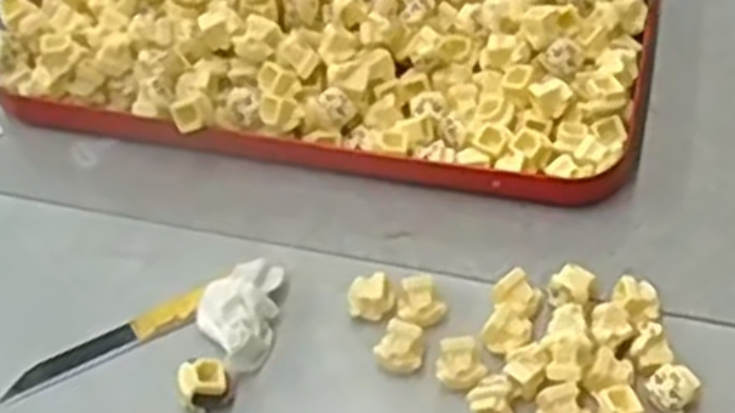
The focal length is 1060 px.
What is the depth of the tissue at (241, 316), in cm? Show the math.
Edge pixels: (240, 264), (240, 374)
Physical span: about 3.6 cm
Apparent span = 374 - 264 = 110 px
Depth = focal length * physical span / apparent span = 1060 * 3.6 / 110 = 34.7 cm
